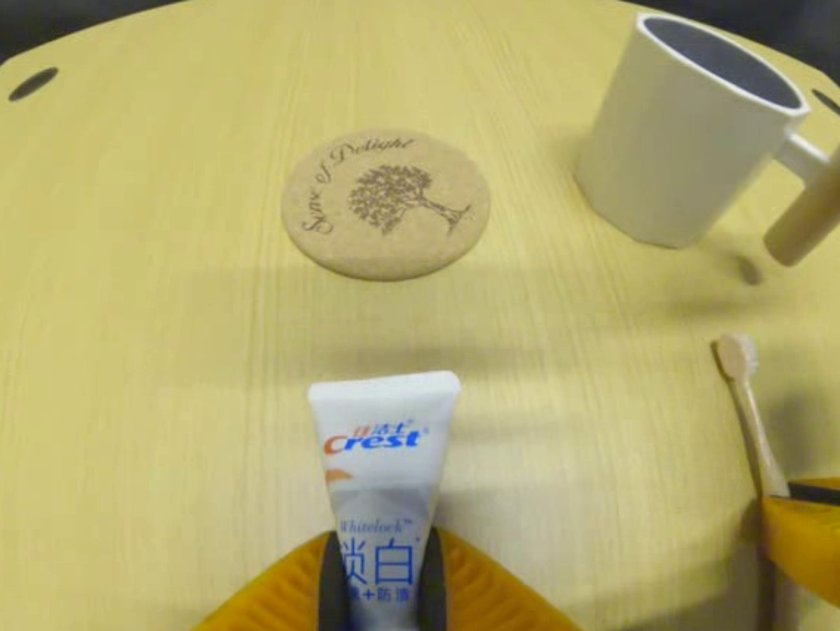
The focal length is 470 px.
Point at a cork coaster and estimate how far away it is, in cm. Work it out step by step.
Position in the image: (386, 191)
Edges: (282, 205), (487, 205)
Apparent span = 487 - 282 = 205 px
Physical span ~ 9.2 cm
Depth = focal length * physical span / apparent span = 470 * 9.2 / 205 = 21.1 cm
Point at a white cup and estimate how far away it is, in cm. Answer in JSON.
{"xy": [700, 113], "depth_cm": 11.4}
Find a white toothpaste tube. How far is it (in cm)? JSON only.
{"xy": [386, 415], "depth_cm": 13.1}
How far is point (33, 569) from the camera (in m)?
0.131
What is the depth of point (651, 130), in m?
0.138
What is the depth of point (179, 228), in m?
0.198
